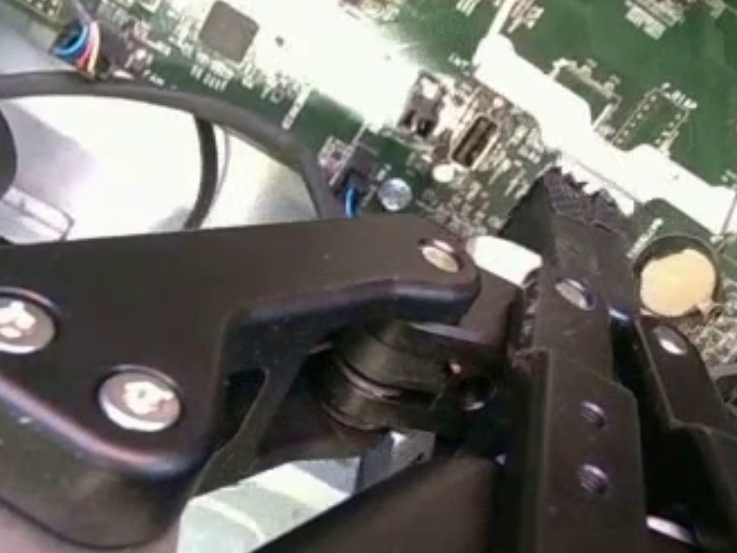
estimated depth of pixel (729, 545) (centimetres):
8.2
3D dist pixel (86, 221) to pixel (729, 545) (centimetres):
20.8
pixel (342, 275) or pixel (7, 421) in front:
pixel (7, 421)
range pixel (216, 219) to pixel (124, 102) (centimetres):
3.7
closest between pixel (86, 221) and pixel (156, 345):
pixel (156, 345)
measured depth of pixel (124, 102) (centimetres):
23.3
